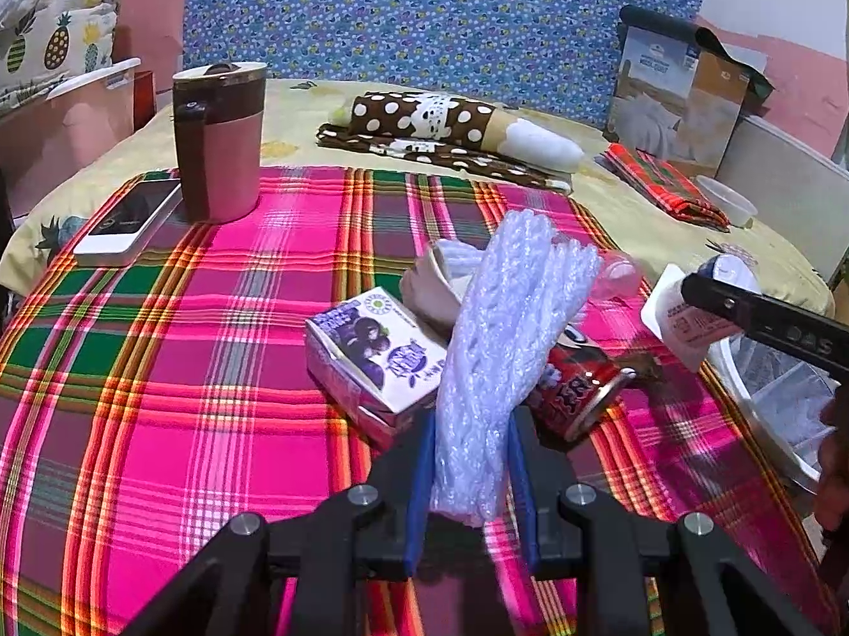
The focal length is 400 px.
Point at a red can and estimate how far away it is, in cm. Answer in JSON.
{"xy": [579, 380], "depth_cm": 18.0}
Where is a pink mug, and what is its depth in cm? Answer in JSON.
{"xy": [217, 101], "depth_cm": 21.5}
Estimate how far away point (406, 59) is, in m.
1.11
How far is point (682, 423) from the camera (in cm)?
23.2
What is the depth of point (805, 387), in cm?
35.3
